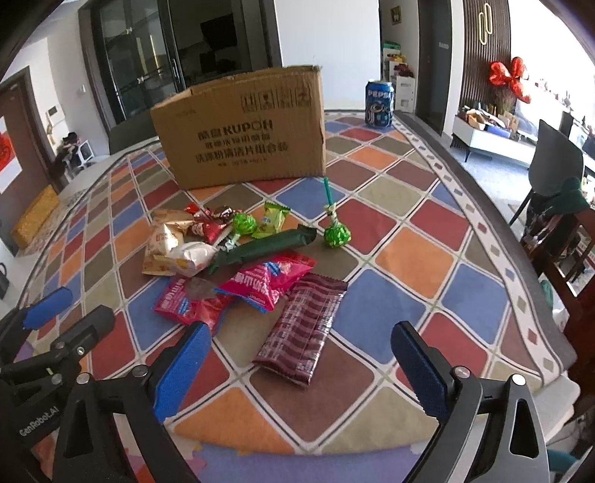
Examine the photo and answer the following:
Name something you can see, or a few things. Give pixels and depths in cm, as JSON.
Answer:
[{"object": "brown cardboard box", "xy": [241, 127], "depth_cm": 26.2}, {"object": "dark red checked wrapper", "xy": [303, 331], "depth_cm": 15.9}, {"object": "checked tablecloth", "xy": [404, 255], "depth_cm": 21.0}]

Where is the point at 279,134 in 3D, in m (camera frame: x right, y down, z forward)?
(-0.022, -0.134, 0.269)

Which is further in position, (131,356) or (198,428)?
(131,356)

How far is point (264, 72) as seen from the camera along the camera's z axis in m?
0.316

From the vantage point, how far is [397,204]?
10.40 inches

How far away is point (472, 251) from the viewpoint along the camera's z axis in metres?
0.203

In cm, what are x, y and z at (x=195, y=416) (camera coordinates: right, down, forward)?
(-7.5, 12.4, 12.0)

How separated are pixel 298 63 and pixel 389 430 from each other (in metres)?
1.551

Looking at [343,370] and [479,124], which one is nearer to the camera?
[343,370]

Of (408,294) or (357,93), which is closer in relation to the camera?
(408,294)

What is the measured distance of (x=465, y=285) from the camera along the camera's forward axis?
17.6cm

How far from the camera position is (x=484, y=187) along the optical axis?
1.477 m

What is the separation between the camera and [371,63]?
3.473 ft

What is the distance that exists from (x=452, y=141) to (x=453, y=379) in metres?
2.754

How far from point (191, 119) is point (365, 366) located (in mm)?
326

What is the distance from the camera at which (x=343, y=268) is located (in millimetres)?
209

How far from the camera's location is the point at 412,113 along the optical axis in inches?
112.17

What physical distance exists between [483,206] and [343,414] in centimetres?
31.6
